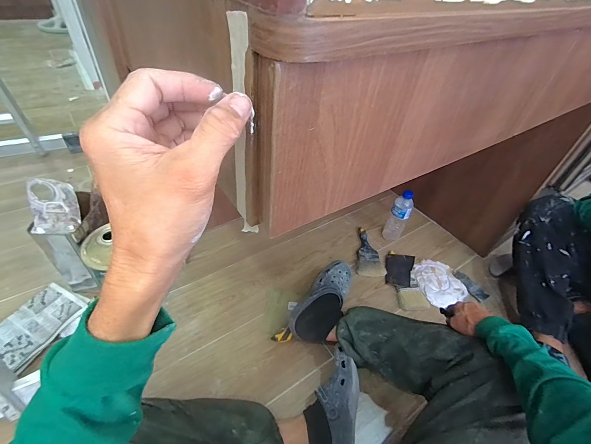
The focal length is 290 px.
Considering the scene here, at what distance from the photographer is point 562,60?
401 mm

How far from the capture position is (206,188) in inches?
6.45

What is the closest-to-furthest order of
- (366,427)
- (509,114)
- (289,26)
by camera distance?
(289,26) → (509,114) → (366,427)

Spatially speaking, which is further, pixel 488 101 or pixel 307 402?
pixel 307 402

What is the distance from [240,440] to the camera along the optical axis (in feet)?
1.864

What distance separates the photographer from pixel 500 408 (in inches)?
19.84

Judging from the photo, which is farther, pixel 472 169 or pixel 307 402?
pixel 472 169

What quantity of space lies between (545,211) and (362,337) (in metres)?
0.657

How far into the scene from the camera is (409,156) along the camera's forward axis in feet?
1.047

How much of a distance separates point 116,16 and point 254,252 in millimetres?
716

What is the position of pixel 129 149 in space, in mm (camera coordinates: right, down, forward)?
(-88, -39, 157)

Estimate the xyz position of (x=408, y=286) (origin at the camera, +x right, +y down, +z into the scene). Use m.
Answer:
(0.366, 0.207, 0.953)

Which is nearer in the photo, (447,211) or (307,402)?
(307,402)

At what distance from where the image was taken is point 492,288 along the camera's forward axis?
1005 millimetres

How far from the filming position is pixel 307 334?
0.764 metres

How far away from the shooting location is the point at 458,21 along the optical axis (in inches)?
8.38

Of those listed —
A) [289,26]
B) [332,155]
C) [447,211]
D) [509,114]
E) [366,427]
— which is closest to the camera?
[289,26]

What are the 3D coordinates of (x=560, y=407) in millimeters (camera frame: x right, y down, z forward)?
(350, 245, 389)

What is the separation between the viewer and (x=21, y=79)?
198.0 cm

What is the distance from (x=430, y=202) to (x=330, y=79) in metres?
1.129

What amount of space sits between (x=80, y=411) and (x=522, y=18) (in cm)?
45.9

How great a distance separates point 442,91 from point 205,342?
30.67 inches

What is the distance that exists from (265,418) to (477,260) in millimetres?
918
